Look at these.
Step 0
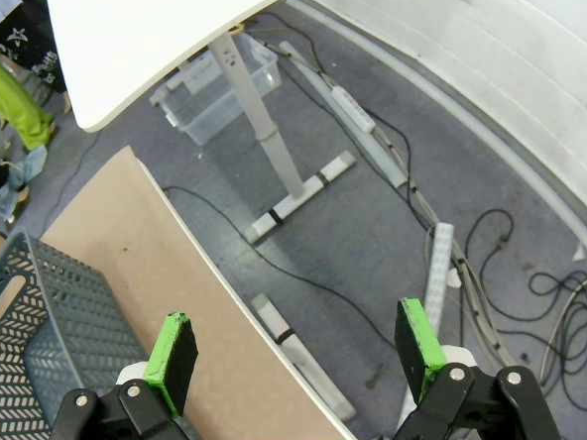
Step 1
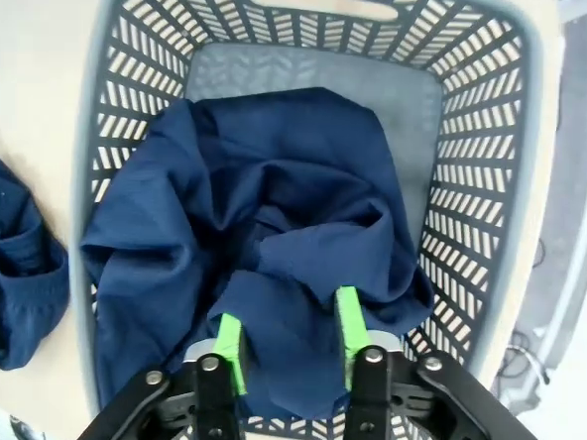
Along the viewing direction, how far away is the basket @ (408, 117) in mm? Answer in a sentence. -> The depth is 261 millimetres.
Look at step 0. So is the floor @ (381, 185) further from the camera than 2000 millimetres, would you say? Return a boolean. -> false
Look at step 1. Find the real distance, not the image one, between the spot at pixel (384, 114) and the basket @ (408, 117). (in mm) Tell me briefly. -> 19 millimetres
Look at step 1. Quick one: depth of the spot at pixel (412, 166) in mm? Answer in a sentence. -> The spot at pixel (412, 166) sits about 268 millimetres away.
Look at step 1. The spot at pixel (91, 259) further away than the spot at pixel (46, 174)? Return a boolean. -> false
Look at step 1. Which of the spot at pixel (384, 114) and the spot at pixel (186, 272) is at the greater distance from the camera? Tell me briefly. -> the spot at pixel (384, 114)
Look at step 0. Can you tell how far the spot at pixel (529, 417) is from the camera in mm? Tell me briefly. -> Somewhere near 68 millimetres.
